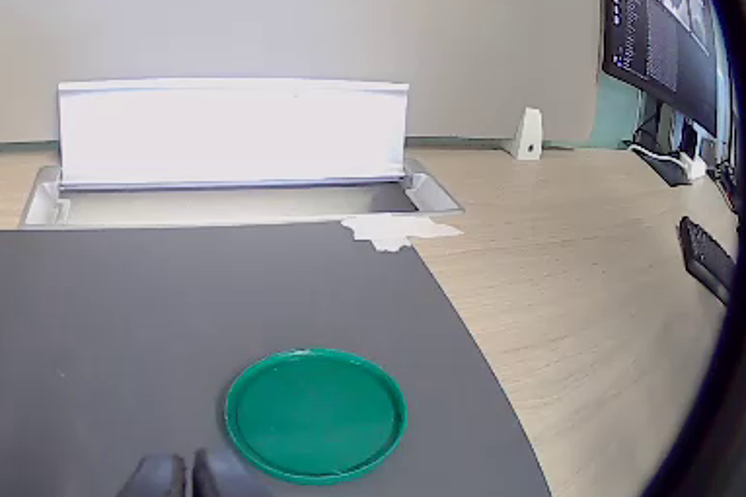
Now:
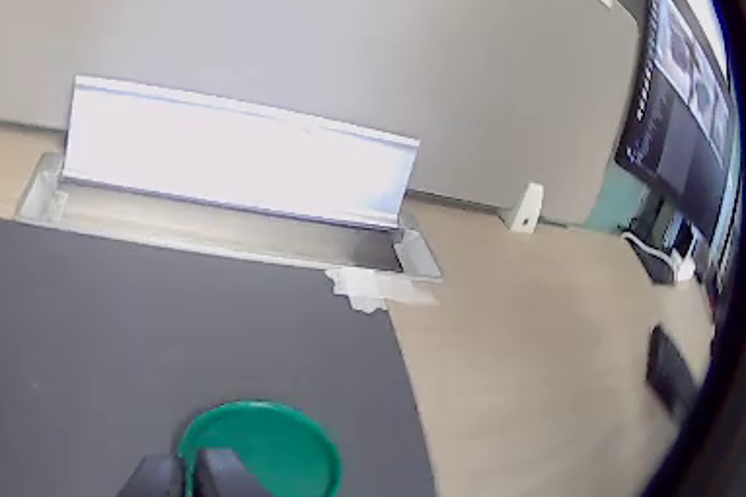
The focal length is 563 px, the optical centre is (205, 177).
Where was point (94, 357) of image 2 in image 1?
[120, 337]
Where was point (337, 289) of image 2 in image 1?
[357, 235]
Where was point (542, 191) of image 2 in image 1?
[540, 115]
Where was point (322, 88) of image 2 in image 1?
[301, 51]
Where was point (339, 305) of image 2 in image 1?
[362, 249]
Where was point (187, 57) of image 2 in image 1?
[164, 45]
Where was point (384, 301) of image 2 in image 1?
[407, 238]
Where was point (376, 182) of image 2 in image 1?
[374, 133]
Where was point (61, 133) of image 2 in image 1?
[54, 144]
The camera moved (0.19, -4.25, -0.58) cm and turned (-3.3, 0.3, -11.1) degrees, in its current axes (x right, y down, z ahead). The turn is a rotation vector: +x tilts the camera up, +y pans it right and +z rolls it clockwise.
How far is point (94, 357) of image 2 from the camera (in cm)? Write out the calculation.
In image 1: (120, 337)
Lens distortion: too large to triangulate
Depth ≈ 29.0 cm
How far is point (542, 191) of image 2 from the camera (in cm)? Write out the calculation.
In image 1: (540, 115)
Lens distortion: too large to triangulate
Depth ≈ 52.1 cm
